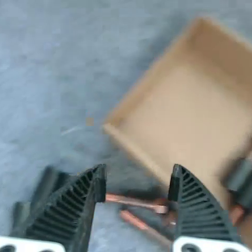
Tell me if point 165,69 is nearer to the camera than 40 cm. Return a boolean.
True

How far away from the viewer does point 183,75 sit (centimetres)?
26.1

In three-dimensional space, how far apart are point 79,121 and point 165,69 (centimetres)?
10.6

depth check: point 100,15 beyond point 26,197? Return a boolean.
True

Work out how far point 42,81 is from the camera's viewpoint. Use centimetres.
26.2

How far back from the lens is point 79,121 (centimetres)?
25.0

Along the viewing direction, how far away is point 203,34 (centimetres)?
24.3

